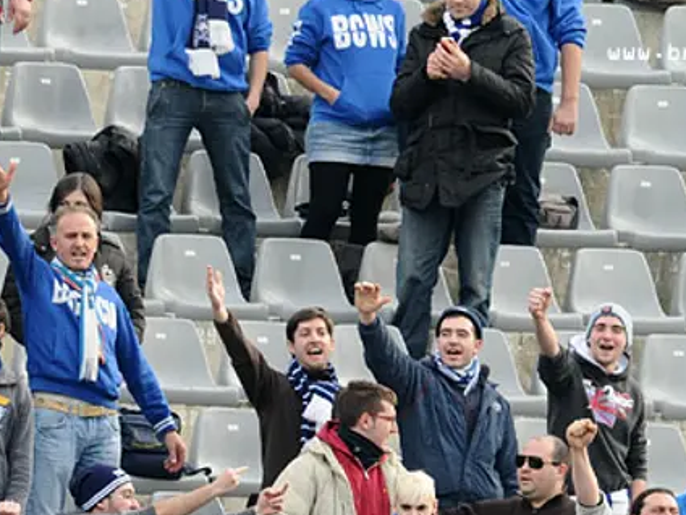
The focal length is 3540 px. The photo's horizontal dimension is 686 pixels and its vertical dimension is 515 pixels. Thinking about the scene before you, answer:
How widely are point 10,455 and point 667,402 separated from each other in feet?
11.1

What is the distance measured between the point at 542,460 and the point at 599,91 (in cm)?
447

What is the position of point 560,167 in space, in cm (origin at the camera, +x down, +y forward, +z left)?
(-38, 1493, -92)

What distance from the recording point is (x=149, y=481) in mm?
12388

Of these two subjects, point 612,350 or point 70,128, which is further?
point 70,128

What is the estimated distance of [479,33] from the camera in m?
13.2

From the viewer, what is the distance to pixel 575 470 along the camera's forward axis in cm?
1103

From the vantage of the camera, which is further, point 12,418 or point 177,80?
point 177,80

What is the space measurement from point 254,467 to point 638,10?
440 cm

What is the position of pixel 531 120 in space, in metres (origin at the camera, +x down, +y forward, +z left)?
(-0.54, 13.99, -0.75)

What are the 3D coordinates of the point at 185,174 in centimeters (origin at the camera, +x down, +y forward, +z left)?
(-34, 1436, 64)

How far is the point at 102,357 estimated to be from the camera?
11.7m

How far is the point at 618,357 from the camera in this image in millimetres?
12286

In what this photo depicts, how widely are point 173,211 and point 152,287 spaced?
751mm

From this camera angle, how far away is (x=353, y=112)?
13.8 m

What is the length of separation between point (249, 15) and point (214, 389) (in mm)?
1659

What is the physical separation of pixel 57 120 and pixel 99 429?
306 centimetres

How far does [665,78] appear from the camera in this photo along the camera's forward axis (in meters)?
15.8

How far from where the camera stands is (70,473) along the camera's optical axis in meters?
11.6

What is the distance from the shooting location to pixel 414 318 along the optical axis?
1322 cm

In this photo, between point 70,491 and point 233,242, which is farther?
point 233,242
